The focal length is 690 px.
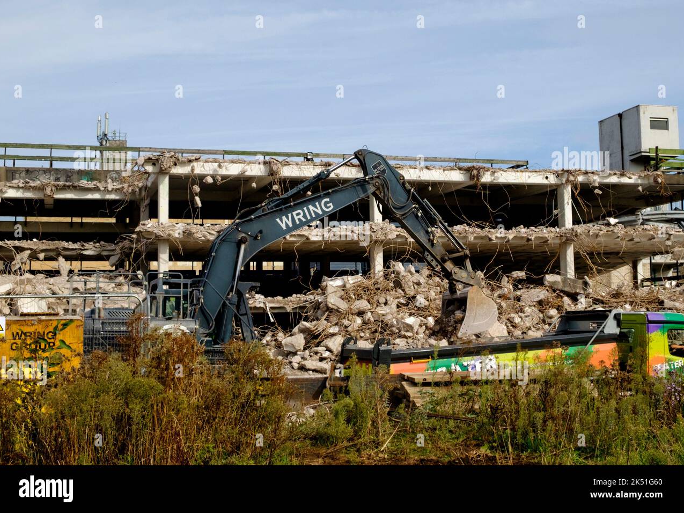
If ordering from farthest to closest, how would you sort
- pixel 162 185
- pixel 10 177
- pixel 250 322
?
pixel 10 177 > pixel 162 185 > pixel 250 322

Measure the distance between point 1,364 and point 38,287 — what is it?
529 inches

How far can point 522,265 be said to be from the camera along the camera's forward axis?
32.9 metres

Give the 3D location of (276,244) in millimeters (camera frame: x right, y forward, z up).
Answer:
(-2346, 24652, 413)

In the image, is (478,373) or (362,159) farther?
(362,159)

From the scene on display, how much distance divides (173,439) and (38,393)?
1.81m

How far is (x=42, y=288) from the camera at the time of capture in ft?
70.8

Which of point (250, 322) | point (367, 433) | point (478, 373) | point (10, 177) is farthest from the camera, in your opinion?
point (10, 177)

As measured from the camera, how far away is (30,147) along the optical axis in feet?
97.9

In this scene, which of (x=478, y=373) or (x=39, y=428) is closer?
(x=39, y=428)

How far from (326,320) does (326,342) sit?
5.38 feet

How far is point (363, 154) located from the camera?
15.4 metres

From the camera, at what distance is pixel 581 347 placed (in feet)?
39.9

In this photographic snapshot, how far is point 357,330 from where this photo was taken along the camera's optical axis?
1933 centimetres

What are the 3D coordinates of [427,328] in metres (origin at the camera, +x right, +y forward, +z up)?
(2.39, 19.32, -2.01)

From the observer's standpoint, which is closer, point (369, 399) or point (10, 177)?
point (369, 399)

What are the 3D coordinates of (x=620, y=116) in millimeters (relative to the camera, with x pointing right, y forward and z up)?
(15265, 37686, 7647)

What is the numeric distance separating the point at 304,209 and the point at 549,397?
277 inches

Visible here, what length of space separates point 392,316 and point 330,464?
1172cm

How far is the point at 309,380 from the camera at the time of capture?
12507mm

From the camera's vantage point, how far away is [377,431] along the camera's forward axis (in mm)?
9337

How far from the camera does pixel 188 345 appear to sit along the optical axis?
8.25 m

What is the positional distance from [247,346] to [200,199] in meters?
21.9
